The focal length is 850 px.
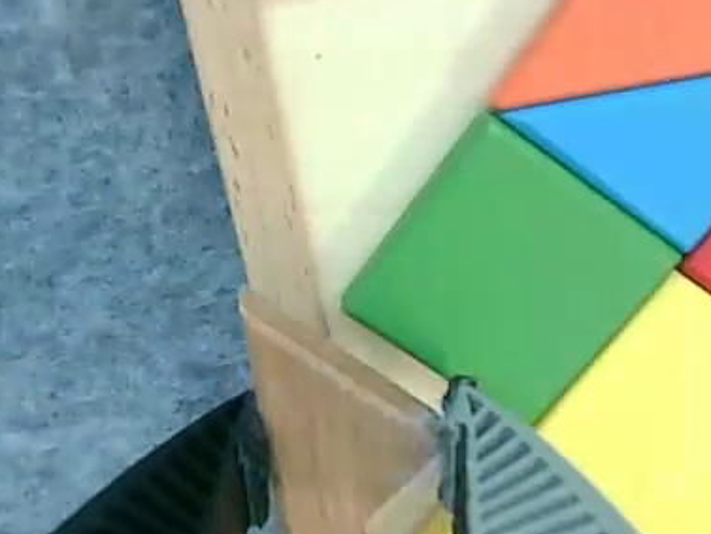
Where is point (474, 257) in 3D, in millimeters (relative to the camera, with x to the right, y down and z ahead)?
(17, -1, 121)

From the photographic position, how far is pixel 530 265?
121 millimetres

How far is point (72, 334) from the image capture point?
0.14m

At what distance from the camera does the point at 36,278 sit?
0.13 metres

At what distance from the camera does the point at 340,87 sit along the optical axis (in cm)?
12.1

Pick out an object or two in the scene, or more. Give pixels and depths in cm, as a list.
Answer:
- plain wooden triangle (327, 489): 11.8 cm

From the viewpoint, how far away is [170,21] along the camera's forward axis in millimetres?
120

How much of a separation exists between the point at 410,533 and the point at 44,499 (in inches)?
2.49

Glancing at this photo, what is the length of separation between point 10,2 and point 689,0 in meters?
0.09

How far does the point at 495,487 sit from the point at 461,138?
48 mm

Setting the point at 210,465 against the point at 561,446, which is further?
the point at 561,446

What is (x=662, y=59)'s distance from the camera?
112 mm

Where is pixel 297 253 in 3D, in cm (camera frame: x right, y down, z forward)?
(-0.8, -0.2, 12.2)

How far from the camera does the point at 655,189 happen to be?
11.8 centimetres

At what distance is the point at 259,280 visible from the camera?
12.3 cm

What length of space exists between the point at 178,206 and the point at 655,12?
7.1cm
